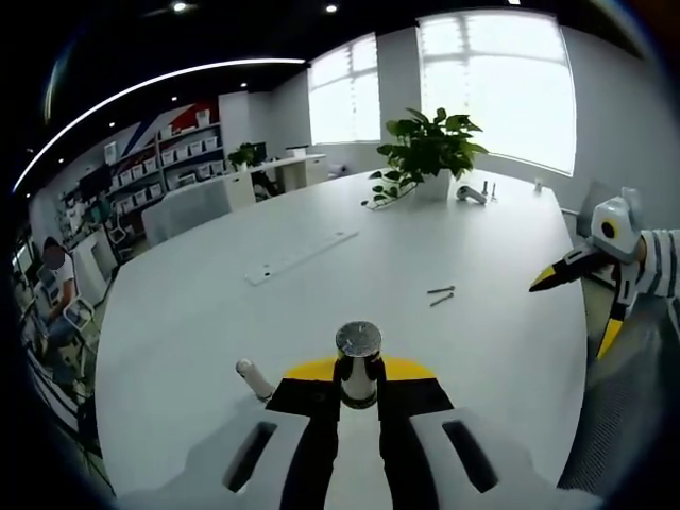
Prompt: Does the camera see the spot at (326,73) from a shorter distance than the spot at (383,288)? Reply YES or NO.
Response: NO.

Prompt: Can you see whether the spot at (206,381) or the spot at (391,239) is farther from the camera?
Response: spot at (391,239)

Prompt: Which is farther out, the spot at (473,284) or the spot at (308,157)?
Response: spot at (308,157)

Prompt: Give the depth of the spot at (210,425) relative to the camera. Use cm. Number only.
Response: 16.8

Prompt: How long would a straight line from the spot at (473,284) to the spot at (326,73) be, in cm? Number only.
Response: 412.9

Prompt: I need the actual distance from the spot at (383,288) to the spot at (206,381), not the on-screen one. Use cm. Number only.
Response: 31.6

